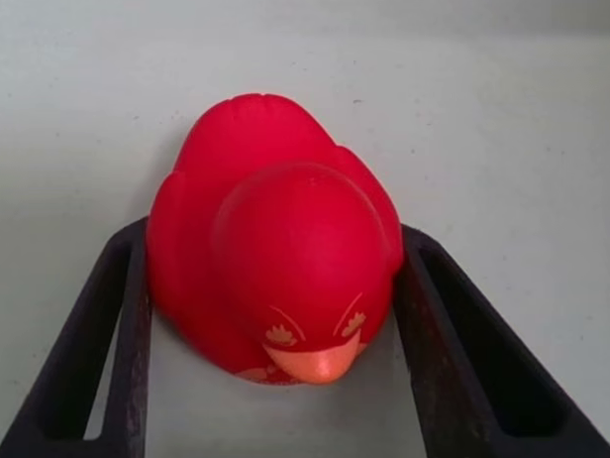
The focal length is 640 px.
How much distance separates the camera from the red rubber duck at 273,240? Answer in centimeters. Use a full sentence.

The estimated depth of the red rubber duck at 273,240 from the camera is 10.0 centimeters.

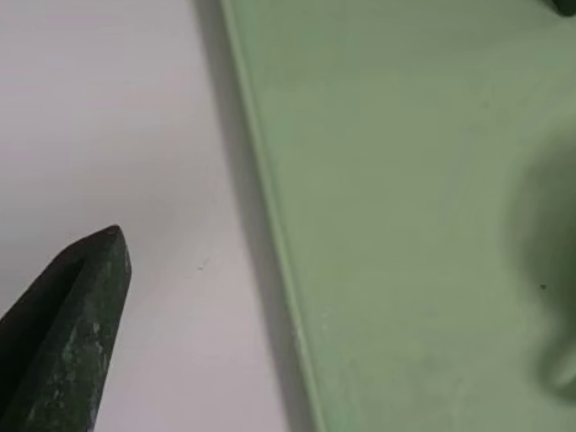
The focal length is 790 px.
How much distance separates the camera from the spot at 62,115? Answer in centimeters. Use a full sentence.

The estimated depth of the spot at 62,115 from the camera is 25.3 centimeters.

